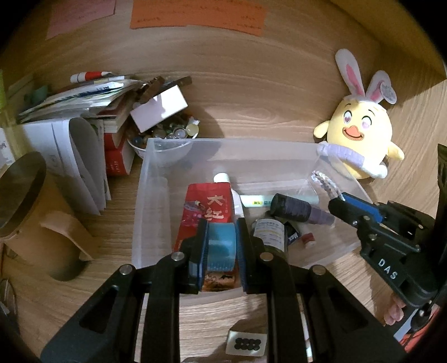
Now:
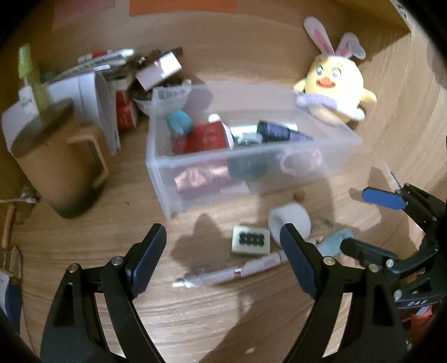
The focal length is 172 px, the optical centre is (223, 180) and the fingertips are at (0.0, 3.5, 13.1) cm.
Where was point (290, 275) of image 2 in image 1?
out of view
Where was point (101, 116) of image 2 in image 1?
[82, 171]
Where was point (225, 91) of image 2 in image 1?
[236, 145]
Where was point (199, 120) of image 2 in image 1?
[203, 175]
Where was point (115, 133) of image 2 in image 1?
[104, 183]
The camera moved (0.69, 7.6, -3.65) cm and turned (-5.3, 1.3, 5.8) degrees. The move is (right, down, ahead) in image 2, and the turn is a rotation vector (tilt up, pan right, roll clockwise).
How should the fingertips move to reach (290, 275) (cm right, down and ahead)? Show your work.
In image 1: out of view, so can't triangulate
Depth by eye ≈ 13.6 cm
Right of the camera ≈ 6.4 cm
Down from the camera ≈ 9.0 cm
From the fingertips = (right, down, depth) - fingertips = (6.4, 9.0, 13.6) - (0.0, 3.5, 13.1) = (6.4, 5.5, 0.5) cm
If I closed now, would that point be between the fingertips? no
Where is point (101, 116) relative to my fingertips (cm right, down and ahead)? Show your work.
In image 1: (82, 171)
Lens distortion: too large to triangulate
Depth by eye ≈ 16.7 cm
Right of the camera ≈ -15.6 cm
Down from the camera ≈ -8.3 cm
From the fingertips = (right, down, depth) - fingertips = (-15.6, -8.3, 16.7) - (0.0, 3.5, 13.1) = (-15.6, -11.8, 3.6) cm
If I closed now, would that point be between the fingertips? no
